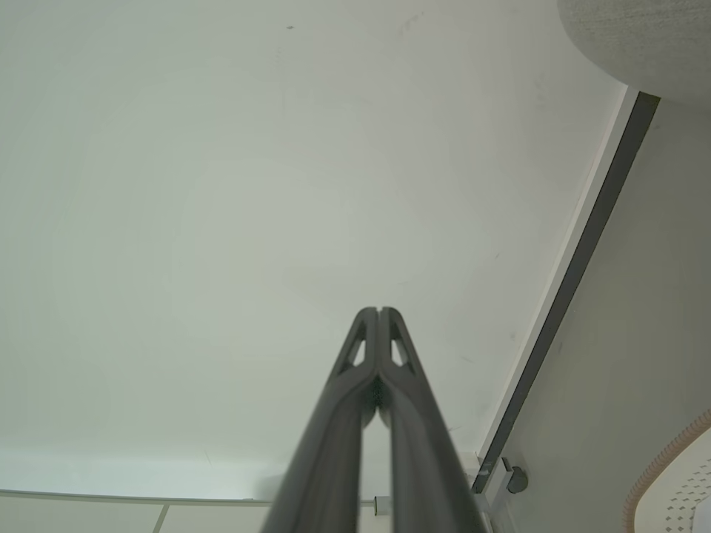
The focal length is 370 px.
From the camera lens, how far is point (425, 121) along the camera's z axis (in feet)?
1.910

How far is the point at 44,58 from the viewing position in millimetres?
549

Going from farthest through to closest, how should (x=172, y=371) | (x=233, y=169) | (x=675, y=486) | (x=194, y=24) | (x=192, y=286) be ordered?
1. (x=172, y=371)
2. (x=192, y=286)
3. (x=233, y=169)
4. (x=194, y=24)
5. (x=675, y=486)

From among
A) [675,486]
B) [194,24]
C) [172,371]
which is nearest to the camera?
[675,486]

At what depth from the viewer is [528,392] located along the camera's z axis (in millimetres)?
877

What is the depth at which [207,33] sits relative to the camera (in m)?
0.533

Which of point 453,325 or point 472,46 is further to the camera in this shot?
point 453,325

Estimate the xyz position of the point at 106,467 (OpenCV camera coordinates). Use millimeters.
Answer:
(-733, 589, 1038)

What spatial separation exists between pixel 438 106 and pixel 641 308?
1.555 ft

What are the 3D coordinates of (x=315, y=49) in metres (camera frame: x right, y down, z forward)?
(-0.056, -0.310, 0.540)

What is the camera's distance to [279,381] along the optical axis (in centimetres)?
86.6

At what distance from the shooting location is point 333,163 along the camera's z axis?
0.617 metres

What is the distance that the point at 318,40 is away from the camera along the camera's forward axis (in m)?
0.534

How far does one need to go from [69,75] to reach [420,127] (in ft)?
1.727

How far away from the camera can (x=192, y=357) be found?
2.710ft

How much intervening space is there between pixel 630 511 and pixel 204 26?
837 mm

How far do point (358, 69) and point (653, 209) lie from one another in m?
0.522

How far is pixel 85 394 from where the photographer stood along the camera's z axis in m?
0.887

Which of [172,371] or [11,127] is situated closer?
[11,127]

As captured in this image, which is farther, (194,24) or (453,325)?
(453,325)

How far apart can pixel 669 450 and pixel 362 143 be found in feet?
1.885

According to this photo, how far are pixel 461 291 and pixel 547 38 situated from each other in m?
0.446

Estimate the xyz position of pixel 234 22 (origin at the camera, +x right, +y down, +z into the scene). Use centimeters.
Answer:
(-16.6, -33.6, 52.5)
